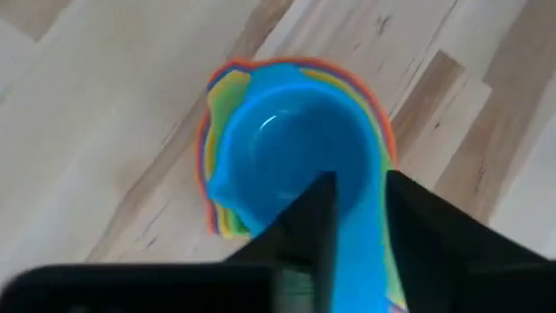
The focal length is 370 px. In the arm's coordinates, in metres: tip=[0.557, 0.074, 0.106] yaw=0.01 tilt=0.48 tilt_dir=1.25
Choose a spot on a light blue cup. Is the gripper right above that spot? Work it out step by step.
Light blue cup: at (298, 133)
Spot straight below the gripper: (317, 172)
Offset right in the image ≈ -0.016 m
Offset up in the image ≈ 0.018 m
Image right, in the arm's axes = (cos(yaw), sin(yaw)) = (cos(0.01), sin(0.01)) = (1.000, 0.010)
Image up, in the arm's axes = (-sin(yaw), cos(yaw)) = (-0.010, 1.000)
Move = offset right × image right + offset up × image up = -0.016 × (1.000, 0.010) + 0.018 × (-0.010, 1.000) = (-0.016, 0.018) m
Goal = tip + move = (0.557, 0.074) + (-0.016, 0.018) = (0.541, 0.092) m
Length of the move = √((-0.016)² + 0.018²) = 0.024 m
Lined up (within 0.02 m)? 0.024 ≥ 0.02, so no
